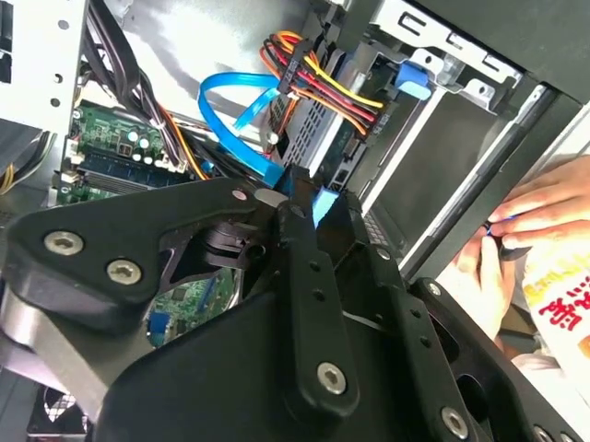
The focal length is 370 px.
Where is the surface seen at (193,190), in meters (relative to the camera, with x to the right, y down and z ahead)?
(-0.028, -0.008, 0.103)

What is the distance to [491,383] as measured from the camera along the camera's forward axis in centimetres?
9.0

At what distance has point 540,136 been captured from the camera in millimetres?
183

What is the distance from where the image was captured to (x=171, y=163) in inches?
11.64

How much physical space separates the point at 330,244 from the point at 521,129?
12.4 centimetres

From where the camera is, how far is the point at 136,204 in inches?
3.37

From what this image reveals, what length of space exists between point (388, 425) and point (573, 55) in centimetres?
18.2

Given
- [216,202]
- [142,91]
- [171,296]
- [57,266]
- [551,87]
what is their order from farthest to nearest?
1. [171,296]
2. [142,91]
3. [551,87]
4. [216,202]
5. [57,266]

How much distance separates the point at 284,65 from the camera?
17.1cm

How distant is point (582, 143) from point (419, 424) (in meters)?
0.492

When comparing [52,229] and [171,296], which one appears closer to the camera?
[52,229]

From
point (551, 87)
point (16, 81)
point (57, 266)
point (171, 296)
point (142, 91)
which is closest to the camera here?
point (57, 266)

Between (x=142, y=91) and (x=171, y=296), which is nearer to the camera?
(x=142, y=91)

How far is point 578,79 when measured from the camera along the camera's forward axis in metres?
0.169

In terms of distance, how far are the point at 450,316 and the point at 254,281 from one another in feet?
0.193

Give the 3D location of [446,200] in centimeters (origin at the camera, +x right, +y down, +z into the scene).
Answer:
(9.4, -1.2, 22.4)

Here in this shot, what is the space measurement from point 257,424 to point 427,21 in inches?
6.09

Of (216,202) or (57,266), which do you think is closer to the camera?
(57,266)

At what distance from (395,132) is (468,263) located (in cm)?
31.2

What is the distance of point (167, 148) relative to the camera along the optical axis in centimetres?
25.9

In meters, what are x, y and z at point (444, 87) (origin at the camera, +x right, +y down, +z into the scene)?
(0.074, -0.065, 0.178)

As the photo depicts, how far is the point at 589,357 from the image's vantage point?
0.544 metres

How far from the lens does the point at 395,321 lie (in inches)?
3.42
